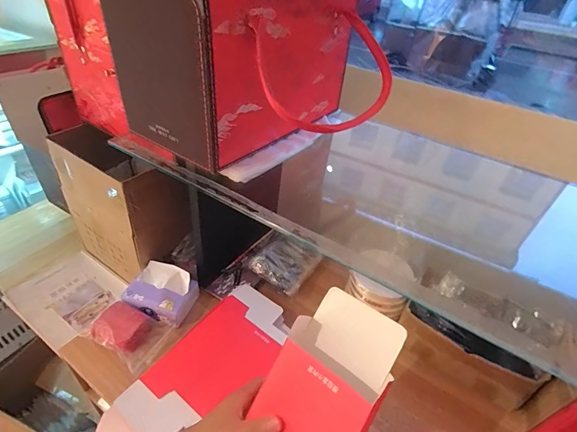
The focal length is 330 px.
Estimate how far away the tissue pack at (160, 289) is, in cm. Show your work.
Edges: (137, 275), (192, 307)
True span ≈ 14.0 cm
Span in pixels = √((192 - 137)² + (307 - 275)²) = 64 px
Distance = focal length · true span / span in pixels = 330 · 14.0 / 64 = 72.2 cm
